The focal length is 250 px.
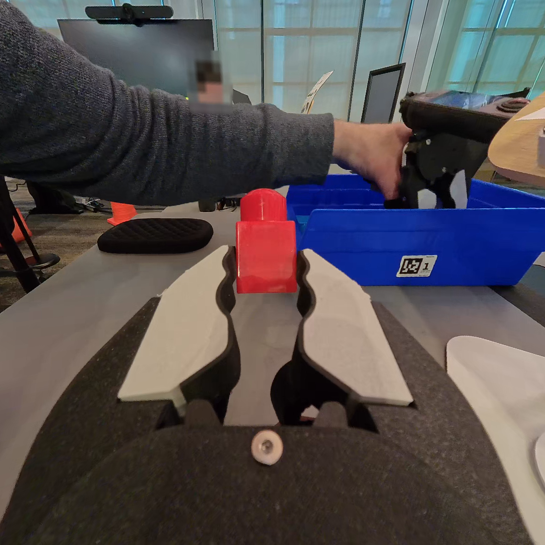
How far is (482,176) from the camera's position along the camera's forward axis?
3.939m

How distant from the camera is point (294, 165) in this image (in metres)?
0.327

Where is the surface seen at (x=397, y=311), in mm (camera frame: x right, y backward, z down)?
(138, -284, 44)

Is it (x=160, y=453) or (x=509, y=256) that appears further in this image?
(x=509, y=256)

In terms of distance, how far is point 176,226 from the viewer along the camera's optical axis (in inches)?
17.93

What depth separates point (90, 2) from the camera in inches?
143.43

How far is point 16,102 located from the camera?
203 millimetres

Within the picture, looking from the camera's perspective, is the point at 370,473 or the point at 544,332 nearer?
the point at 370,473

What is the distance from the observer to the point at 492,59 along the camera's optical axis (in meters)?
3.933

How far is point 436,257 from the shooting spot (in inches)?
11.79

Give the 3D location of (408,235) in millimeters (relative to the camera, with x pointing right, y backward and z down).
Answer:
(148, -281, -40)

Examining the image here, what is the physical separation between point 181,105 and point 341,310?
12.35 inches

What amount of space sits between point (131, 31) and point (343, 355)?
4156mm

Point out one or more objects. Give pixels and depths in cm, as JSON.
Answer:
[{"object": "grey table", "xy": [61, 323], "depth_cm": 25.9}, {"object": "red block", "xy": [265, 258], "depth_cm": 12.9}]

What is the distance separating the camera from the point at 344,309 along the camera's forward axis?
89 mm

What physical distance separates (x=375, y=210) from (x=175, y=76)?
12.371 feet

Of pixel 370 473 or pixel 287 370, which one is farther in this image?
pixel 287 370

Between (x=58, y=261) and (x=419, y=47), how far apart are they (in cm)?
548.0
